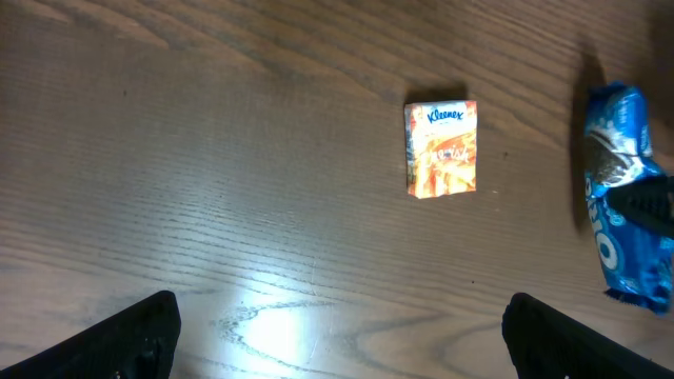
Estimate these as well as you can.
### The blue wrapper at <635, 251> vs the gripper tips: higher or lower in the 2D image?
higher

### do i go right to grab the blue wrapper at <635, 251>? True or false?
true

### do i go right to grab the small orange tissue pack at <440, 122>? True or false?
true

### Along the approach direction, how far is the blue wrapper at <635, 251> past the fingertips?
15.7 centimeters

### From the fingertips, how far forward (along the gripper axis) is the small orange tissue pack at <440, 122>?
18.7 centimeters

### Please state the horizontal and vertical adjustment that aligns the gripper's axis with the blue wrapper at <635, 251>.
right: 24.4 centimeters, down: 9.5 centimeters

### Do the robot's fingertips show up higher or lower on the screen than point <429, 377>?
higher

